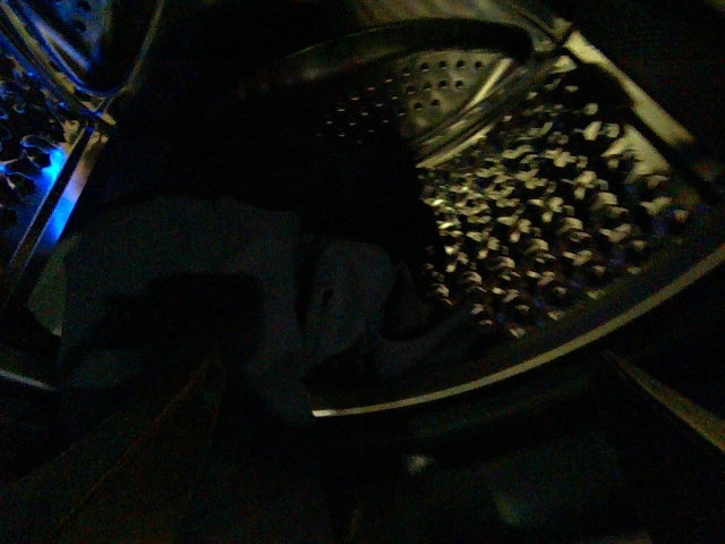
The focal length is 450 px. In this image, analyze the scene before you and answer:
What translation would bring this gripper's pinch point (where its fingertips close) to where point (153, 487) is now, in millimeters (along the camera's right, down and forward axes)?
(-45, 16, -27)

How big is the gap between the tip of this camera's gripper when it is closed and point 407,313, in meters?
0.18

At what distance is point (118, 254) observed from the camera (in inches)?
8.50

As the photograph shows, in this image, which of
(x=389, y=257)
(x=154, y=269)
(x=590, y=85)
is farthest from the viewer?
(x=590, y=85)

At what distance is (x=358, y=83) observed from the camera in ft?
1.54

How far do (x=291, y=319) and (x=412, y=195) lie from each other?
280 mm

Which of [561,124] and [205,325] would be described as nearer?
[205,325]

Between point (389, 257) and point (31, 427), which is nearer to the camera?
point (31, 427)

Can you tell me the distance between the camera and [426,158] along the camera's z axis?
525 mm

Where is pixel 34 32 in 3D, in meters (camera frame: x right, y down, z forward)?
(-0.260, -0.195, 0.356)

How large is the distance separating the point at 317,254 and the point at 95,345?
0.12 m

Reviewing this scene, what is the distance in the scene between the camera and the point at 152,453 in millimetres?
73

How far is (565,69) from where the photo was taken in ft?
1.46

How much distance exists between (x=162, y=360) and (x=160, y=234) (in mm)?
67

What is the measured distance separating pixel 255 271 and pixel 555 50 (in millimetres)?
411

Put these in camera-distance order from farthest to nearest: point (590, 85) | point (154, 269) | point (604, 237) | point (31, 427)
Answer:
point (590, 85) → point (604, 237) → point (154, 269) → point (31, 427)

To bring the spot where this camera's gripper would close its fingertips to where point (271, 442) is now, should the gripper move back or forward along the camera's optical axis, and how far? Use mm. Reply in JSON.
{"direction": "forward", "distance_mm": 110}

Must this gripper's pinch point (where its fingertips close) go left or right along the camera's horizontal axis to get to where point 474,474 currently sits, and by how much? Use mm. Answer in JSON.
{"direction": "right", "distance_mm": 44}

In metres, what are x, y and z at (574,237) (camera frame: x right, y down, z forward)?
(0.171, -0.033, 0.363)

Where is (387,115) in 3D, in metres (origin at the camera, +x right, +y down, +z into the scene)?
(0.029, -0.182, 0.501)

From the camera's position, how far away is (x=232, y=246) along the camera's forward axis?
0.23m

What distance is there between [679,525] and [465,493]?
5.89 inches

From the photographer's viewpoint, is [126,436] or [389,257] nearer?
[126,436]

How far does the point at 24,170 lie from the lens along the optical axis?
1.075ft

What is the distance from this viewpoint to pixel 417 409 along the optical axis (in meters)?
0.24

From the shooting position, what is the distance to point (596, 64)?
15.94 inches
